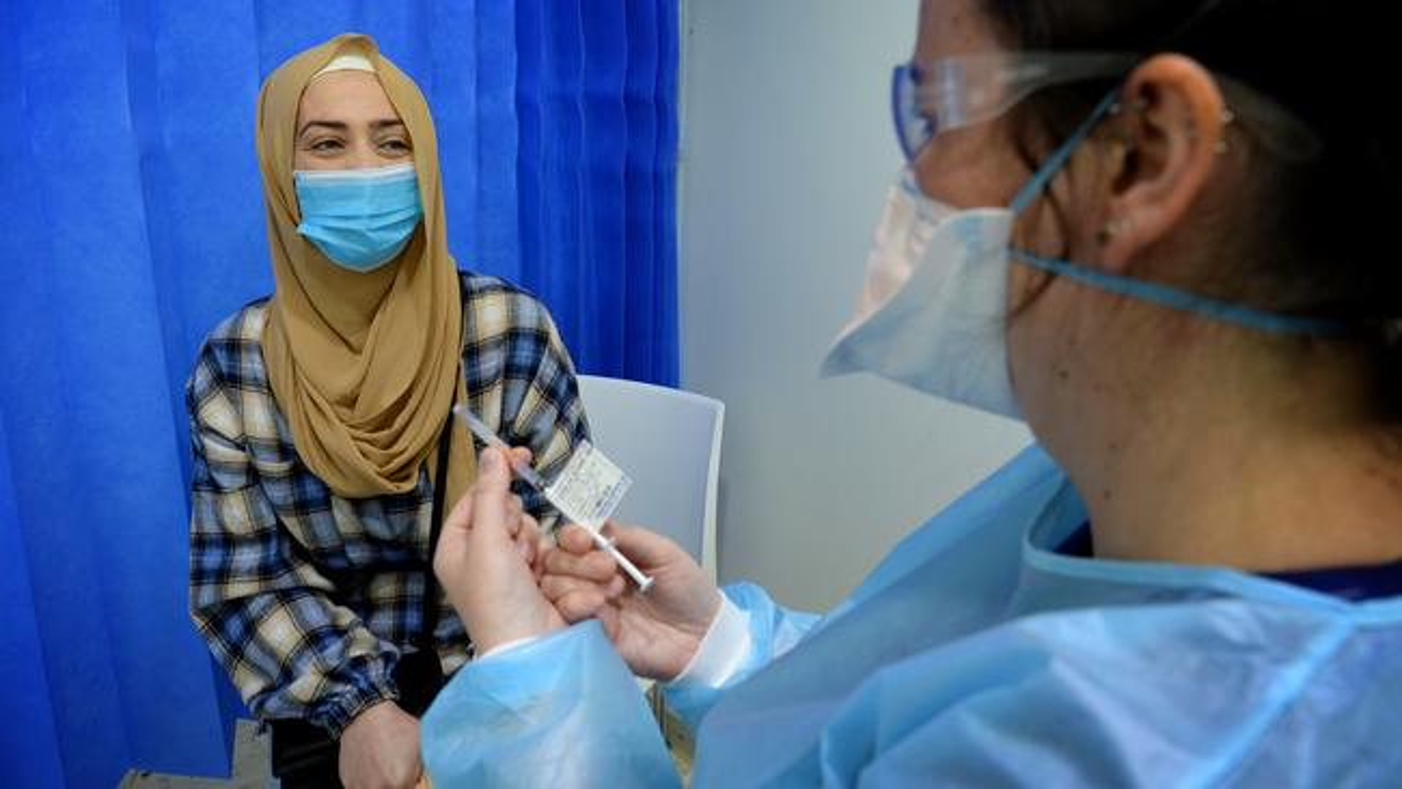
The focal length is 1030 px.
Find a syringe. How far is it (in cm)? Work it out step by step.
Pixel: (544, 490)
Edges: (454, 406), (650, 585)
Size in the image = sqrt((650 - 454)^2 + (585 - 406)^2) = 265 px
Real size ≈ 12.5 cm
Distance = focal length * real size / size in the image = 1030 * 12.5 / 265 = 48.6 cm
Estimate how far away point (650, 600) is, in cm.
49.4
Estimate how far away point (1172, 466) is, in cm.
28.9
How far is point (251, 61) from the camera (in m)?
0.647
